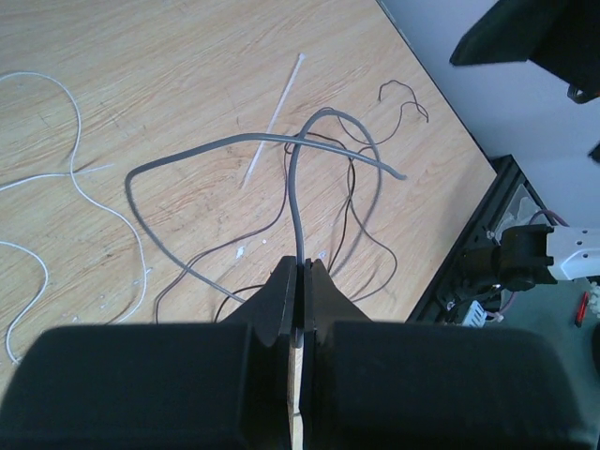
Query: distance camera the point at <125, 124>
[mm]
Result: 412 millimetres
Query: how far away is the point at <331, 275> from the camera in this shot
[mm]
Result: 502 millimetres
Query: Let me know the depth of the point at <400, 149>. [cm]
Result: 62.3 centimetres
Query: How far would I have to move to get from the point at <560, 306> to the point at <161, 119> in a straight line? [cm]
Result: 82.7 centimetres
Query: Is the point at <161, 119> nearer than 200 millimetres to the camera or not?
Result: no
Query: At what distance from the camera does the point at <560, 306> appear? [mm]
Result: 754 millimetres
